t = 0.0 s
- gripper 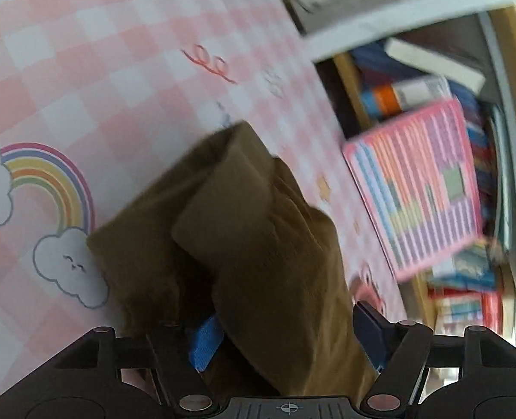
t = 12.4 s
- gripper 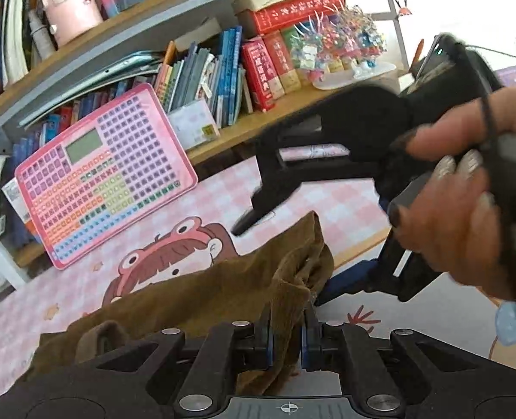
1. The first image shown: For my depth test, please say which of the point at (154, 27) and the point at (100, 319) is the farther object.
The point at (154, 27).
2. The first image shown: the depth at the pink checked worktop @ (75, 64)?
14.9 cm.
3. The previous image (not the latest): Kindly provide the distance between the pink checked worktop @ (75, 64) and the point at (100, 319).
13.9 cm.
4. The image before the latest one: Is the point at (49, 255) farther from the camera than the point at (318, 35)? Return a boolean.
False
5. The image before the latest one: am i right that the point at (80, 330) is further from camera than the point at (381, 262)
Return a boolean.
False
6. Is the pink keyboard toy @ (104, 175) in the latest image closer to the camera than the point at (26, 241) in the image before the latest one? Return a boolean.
False
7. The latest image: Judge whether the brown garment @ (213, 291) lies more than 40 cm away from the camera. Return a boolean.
False
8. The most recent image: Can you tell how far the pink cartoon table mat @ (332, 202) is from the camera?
36.5 cm.
